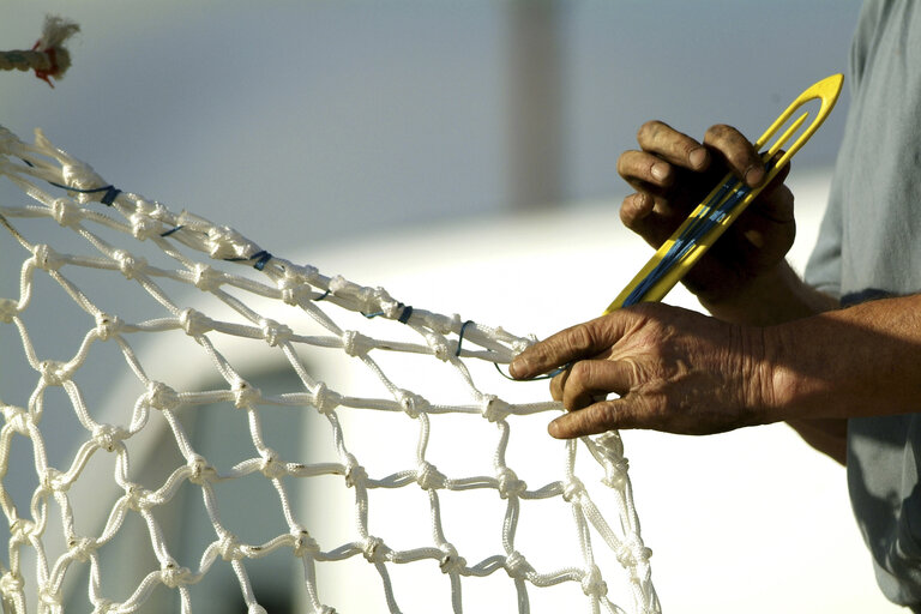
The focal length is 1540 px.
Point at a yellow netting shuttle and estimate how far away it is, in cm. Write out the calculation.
Position in the image: (727, 199)
Opposite edges: (609, 312), (842, 77)
Span in pixels = sqrt((842 - 609)**2 + (312 - 77)**2) = 331 px
True span ~ 21.0 cm
Distance = focal length * true span / span in pixels = 1540 * 21.0 / 331 = 97.7 cm
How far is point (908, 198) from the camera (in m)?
1.04
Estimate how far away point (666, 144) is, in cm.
99.4
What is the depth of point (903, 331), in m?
0.87
